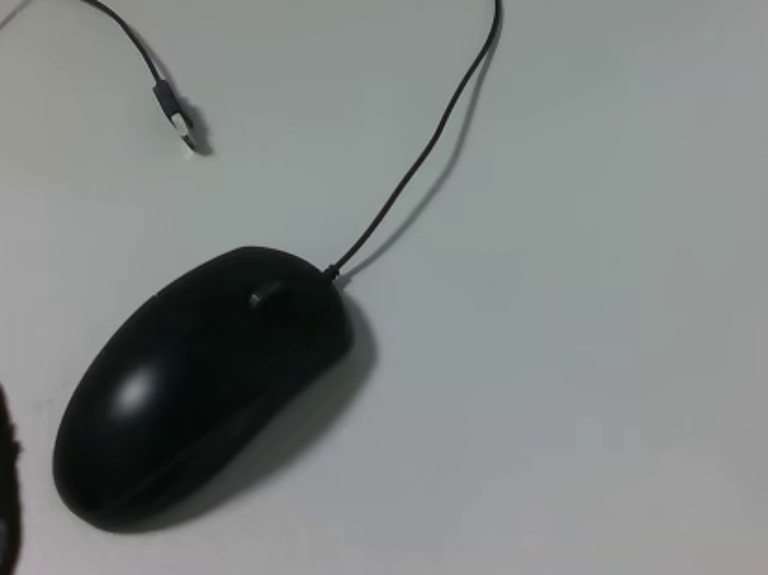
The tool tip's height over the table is 0.254 metres.
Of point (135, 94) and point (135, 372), point (135, 372) is higher.
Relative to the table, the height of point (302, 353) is 0.024 metres.
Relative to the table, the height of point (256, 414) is 0.022 metres.
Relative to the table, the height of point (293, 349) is 0.027 metres.
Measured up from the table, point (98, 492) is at 0.021 metres.
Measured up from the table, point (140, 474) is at 0.026 metres.
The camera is 0.366 metres above the table.
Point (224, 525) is 0.000 metres above the table.
